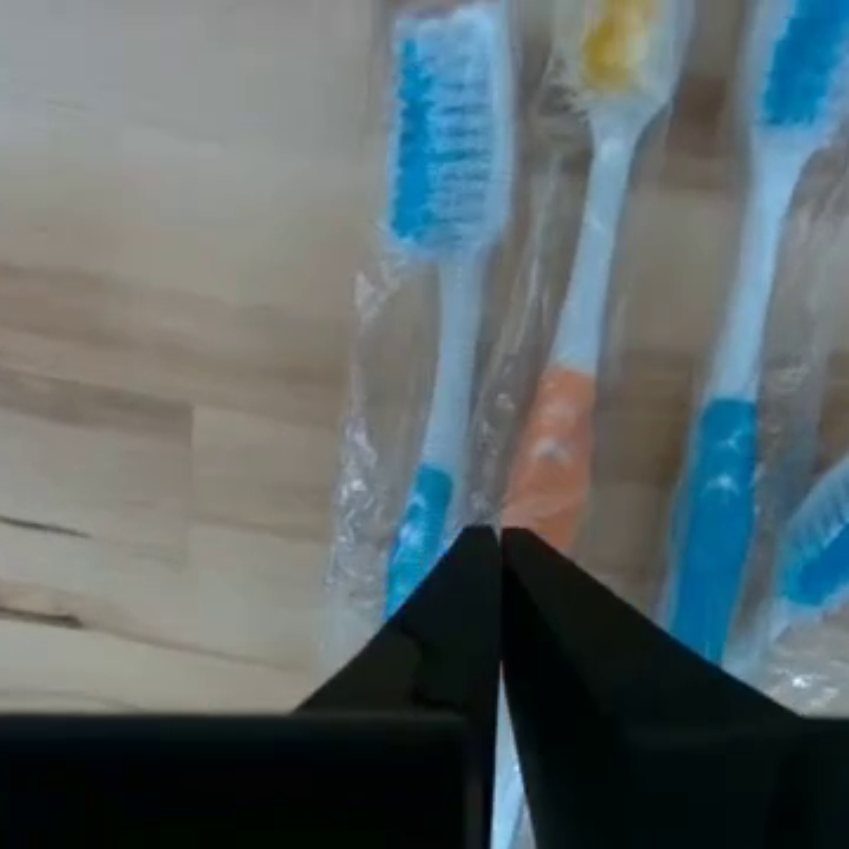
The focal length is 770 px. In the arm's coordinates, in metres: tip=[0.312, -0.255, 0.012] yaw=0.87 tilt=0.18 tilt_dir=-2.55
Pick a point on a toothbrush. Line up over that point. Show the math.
Toothbrush: pixel (703, 522)
Spot straight below the gripper: (507, 509)
Offset right in the image ≈ 0.031 m
Offset up in the image ≈ 0.000 m
Image right, in the arm's axes = (cos(yaw), sin(yaw)) = (cos(0.87), sin(0.87)) = (0.645, 0.764)
Image up, in the arm's axes = (-sin(yaw), cos(yaw)) = (-0.764, 0.645)
Move = offset right * image right + offset up * image up = 0.031 * (0.645, 0.764) + 0.000 * (-0.764, 0.645) = (0.020, 0.024) m
Target = tip + move = (0.312, -0.255) + (0.020, 0.024) = (0.332, -0.231) m
Length of the move = sqrt(0.020^2 + 0.024^2) = 0.031 m
Lined up before moving (within 0.02 m)? 0.031 >= 0.02, so no
